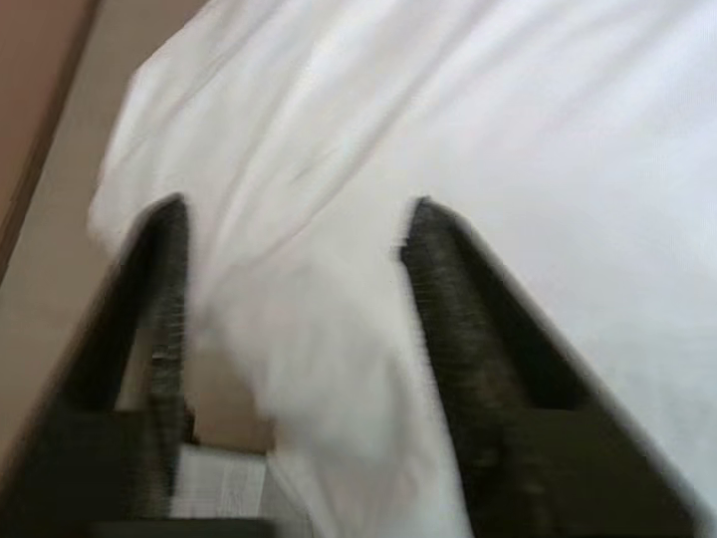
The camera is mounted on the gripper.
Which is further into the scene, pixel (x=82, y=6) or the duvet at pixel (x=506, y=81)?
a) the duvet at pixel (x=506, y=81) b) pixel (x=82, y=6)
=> b
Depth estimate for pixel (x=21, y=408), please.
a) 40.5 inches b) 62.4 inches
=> a
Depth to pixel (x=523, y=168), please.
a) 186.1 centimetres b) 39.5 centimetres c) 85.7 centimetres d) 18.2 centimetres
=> b
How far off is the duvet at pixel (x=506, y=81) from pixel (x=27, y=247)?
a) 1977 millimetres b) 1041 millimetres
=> b
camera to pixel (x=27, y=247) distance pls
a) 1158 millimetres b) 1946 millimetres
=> a
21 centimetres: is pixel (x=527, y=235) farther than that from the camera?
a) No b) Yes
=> b
